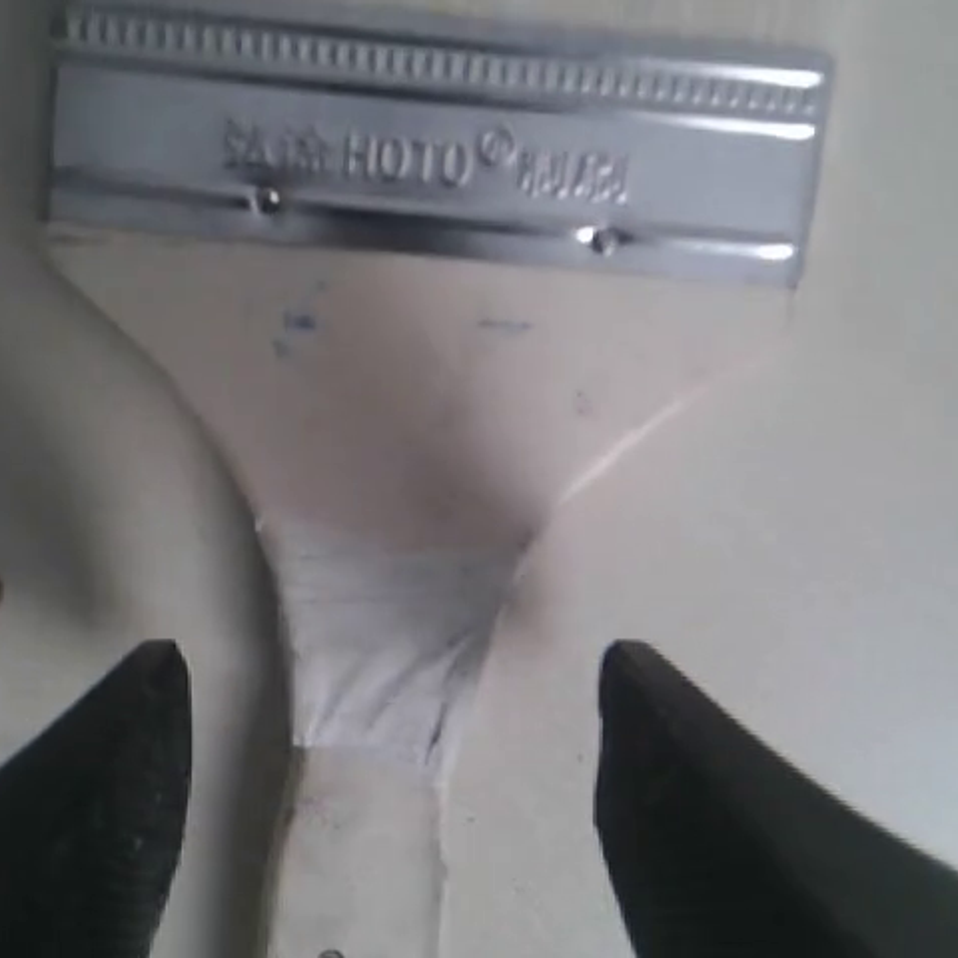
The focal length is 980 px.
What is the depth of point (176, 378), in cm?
13.5
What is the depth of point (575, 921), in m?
0.15
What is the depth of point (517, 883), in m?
0.15
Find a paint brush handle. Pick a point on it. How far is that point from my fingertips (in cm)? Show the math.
Where the fingertips would meet: pixel (385, 701), depth ≈ 12.0 cm
Paint brush handle: pixel (360, 853), depth ≈ 13.7 cm
Forward = object depth - fingertip depth = 13.7 - 12.0 = 1.7 cm
Right of the fingertips ≈ -0.4 cm
Down from the fingertips ≈ 2.5 cm
Total distance = √(forward² + right² + down²) = √(1.7² + (-0.4)² + 2.5²) = 3.0 cm
